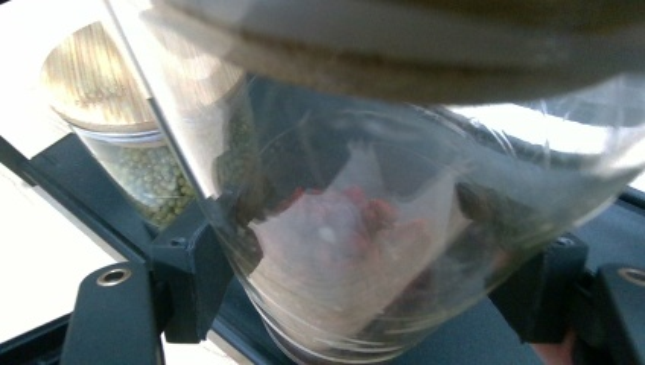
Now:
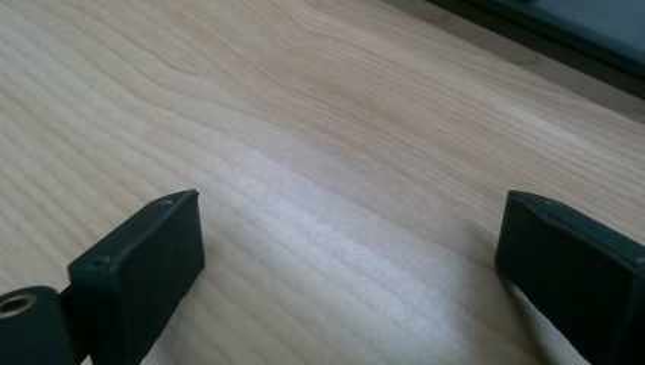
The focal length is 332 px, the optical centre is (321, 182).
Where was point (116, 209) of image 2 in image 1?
out of view
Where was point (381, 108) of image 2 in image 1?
out of view
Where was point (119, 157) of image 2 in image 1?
out of view
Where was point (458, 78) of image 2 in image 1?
out of view
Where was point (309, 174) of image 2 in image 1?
out of view
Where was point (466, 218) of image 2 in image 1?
out of view
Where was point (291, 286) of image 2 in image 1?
out of view
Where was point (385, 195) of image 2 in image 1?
out of view
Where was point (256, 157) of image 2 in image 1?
out of view
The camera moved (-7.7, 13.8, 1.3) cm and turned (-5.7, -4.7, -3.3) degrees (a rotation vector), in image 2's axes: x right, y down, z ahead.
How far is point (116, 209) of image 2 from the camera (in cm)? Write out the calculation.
Same point in image 1: out of view, so can't triangulate
Depth ≈ 10.6 cm
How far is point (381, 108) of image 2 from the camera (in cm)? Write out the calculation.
Same point in image 1: out of view, so can't triangulate
Depth ≈ 12.5 cm
